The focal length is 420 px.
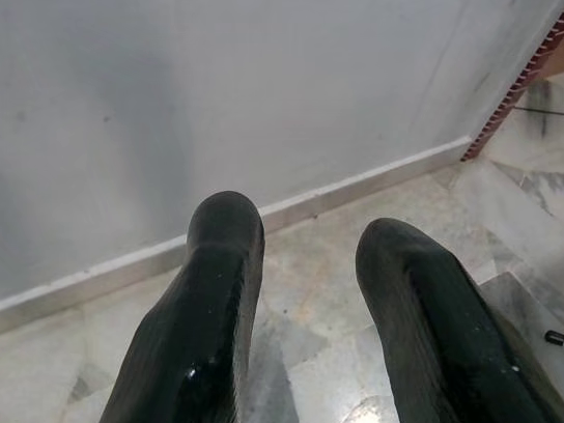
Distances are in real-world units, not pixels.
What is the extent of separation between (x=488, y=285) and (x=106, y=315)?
32.56 inches

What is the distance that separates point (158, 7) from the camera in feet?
1.508

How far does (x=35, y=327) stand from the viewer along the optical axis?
80.4cm

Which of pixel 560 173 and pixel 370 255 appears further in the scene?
pixel 560 173

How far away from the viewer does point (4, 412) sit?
72.6cm

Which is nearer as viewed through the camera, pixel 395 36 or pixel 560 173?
pixel 395 36

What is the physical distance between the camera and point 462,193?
3.636 feet

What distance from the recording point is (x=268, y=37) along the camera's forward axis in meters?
0.560

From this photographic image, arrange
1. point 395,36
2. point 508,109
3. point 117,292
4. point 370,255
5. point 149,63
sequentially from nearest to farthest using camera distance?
point 370,255
point 149,63
point 395,36
point 117,292
point 508,109

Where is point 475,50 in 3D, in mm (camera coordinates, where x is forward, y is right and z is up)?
(825, 384, 320)

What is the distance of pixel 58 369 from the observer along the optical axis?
0.770m

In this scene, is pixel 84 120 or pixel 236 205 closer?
pixel 236 205

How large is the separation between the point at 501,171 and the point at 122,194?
3.310ft

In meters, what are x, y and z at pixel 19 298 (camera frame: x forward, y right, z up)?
(0.746, -0.463, -0.152)

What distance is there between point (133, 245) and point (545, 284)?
923mm

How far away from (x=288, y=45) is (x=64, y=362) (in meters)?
0.681

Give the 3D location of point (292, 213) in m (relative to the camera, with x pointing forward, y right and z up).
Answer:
(0.947, 0.025, -0.003)

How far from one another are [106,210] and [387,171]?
25.30 inches

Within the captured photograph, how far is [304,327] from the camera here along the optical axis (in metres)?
0.858

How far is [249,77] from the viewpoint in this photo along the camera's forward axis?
0.599m

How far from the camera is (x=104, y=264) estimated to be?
791mm

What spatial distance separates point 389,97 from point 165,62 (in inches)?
17.96

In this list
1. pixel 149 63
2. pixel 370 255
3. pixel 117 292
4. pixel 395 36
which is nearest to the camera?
pixel 370 255
